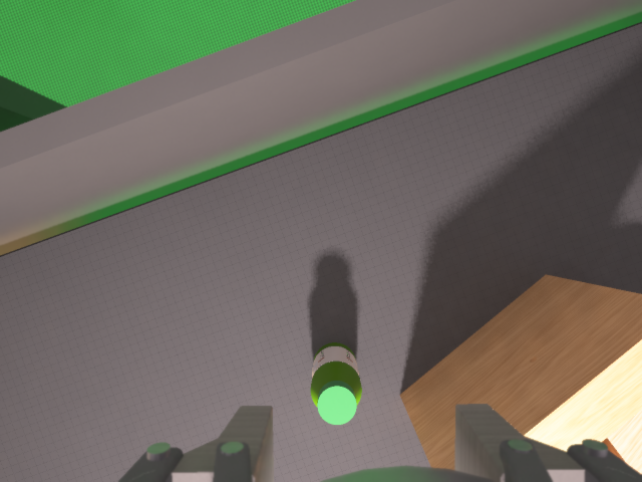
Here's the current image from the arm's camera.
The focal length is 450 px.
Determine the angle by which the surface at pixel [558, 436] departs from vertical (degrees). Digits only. 90
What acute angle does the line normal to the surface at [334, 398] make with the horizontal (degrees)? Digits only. 90
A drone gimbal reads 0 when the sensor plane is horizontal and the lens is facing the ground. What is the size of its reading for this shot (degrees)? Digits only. 2
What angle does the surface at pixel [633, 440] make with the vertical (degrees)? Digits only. 90
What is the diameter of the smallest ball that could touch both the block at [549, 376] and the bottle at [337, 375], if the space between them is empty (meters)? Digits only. 0.051
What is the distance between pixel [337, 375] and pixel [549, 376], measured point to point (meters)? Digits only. 0.155
